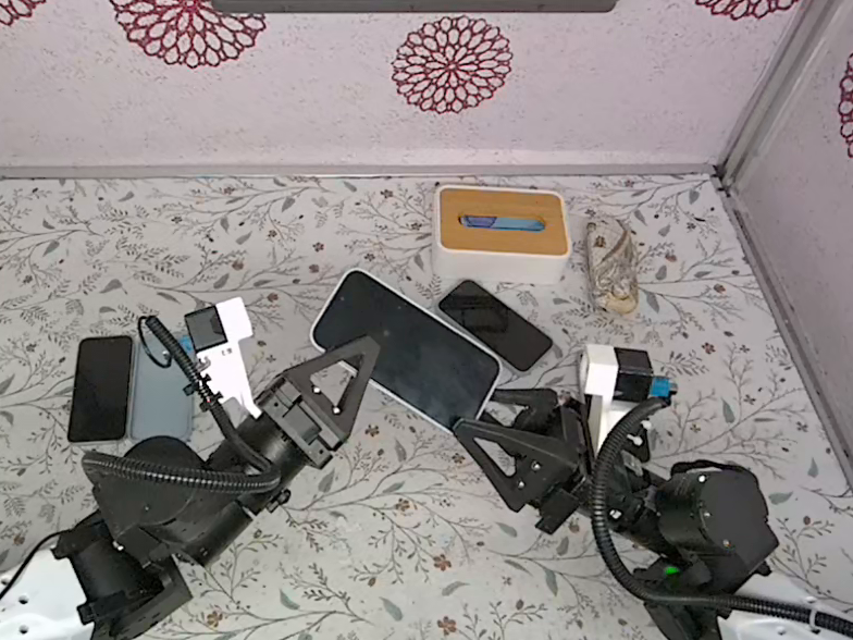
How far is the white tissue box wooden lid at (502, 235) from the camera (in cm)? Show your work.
Physical span ≈ 18.8 cm
Edges: (432, 235), (572, 235)
Span in the image = 572 - 432 = 140 px
Focal length ≈ 810 px
Distance = focal length × physical span / span in the image = 810 × 18.8 / 140 = 108.8 cm
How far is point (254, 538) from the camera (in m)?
0.885
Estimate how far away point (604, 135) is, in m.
1.253
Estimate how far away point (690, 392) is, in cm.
100.6
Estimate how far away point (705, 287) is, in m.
1.107
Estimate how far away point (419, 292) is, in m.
1.099
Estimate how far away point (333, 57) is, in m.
1.135
